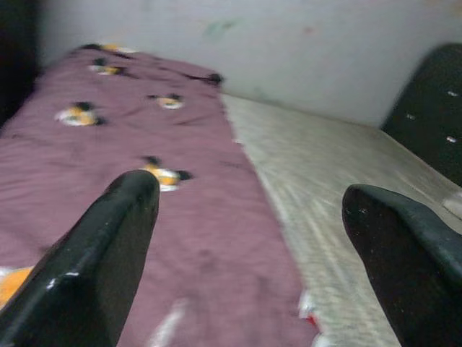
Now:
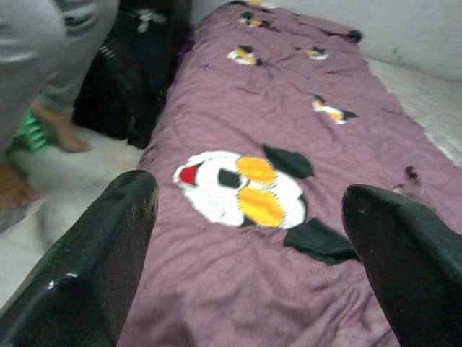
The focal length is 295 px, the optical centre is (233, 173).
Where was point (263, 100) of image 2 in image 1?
[81, 176]
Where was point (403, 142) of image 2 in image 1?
[231, 201]
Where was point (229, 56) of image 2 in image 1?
[57, 117]
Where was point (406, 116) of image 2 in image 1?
[247, 166]
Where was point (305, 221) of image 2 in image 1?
out of view
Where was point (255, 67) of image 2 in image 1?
[91, 129]
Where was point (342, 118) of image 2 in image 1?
[174, 182]
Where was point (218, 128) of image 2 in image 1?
out of view
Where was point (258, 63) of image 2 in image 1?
[96, 123]
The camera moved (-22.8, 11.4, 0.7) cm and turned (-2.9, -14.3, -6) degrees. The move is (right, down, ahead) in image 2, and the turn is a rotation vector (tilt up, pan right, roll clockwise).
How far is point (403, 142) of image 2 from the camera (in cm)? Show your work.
Same point in image 1: (231, 201)
Lens distortion: small
Without the rotation = (231, 201) rotated by (2.9, 14.3, 6) degrees = (304, 190)
Parallax in x = 304 - 403 = -99 px
Pixels from centre = 304 - 233 = 71 px
Depth = (focal length * move right - pixels from centre * move ahead) / parallax = (295 * (-22.8) - 71 * 0.7) / (-99) = (-6726 - 49.7) / (-99) = -6775.7 / (-99) = 68.4 cm
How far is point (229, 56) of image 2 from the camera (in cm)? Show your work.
Same point in image 1: (57, 117)
Lens distortion: small
Without the rotation = (57, 117) rotated by (2.9, 14.3, 6) degrees = (151, 95)
Parallax in x = 151 - 229 = -78 px
Pixels from centre = 151 - 233 = -82 px
Depth = (focal length * move right - pixels from centre * move ahead) / parallax = (295 * (-22.8) - (-82) * 0.7) / (-78) = (-6726 - (-57.4)) / (-78) = -6668.6 / (-78) = 85.5 cm
